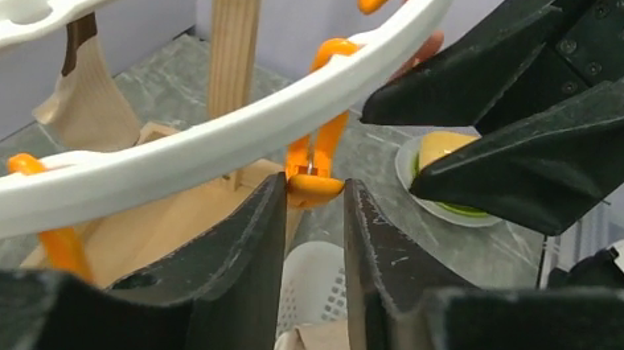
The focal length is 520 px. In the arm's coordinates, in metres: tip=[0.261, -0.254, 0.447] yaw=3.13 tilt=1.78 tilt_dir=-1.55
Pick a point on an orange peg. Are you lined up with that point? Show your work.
Orange peg: pixel (313, 185)
Spot straight below the gripper: (316, 190)
Offset right in the image ≈ -0.001 m
Offset up in the image ≈ 0.002 m
Image right, in the arm's axes = (cos(yaw), sin(yaw)) = (cos(3.13), sin(3.13)) = (-1.000, 0.012)
Image up, in the arm's axes = (-sin(yaw), cos(yaw)) = (-0.012, -1.000)
Move = offset right × image right + offset up × image up = -0.001 × (-1.000, 0.012) + 0.002 × (-0.012, -1.000) = (0.001, -0.002) m
Target = tip + move = (0.261, -0.254) + (0.001, -0.002) = (0.262, -0.256) m
Length of the move = √(0.001² + (-0.002)²) = 0.002 m
Lined up (within 0.02 m)? 0.002 < 0.02, so yes
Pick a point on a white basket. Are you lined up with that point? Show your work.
White basket: pixel (313, 296)
Spot straight below the gripper: (316, 190)
Offset right in the image ≈ 0.048 m
Offset up in the image ≈ 0.211 m (measured parallel to the ground, though from here the point appears below the landing spot)
Image right, in the arm's axes = (cos(yaw), sin(yaw)) = (cos(3.13), sin(3.13)) = (-1.000, 0.012)
Image up, in the arm's axes = (-sin(yaw), cos(yaw)) = (-0.012, -1.000)
Move = offset right × image right + offset up × image up = 0.048 × (-1.000, 0.012) + 0.211 × (-0.012, -1.000) = (-0.051, -0.210) m
Target = tip + move = (0.261, -0.254) + (-0.051, -0.210) = (0.210, -0.464) m
Length of the move = √((-0.051)² + (-0.210)²) = 0.216 m
Lined up (within 0.02 m)? 0.216 ≥ 0.02, so no
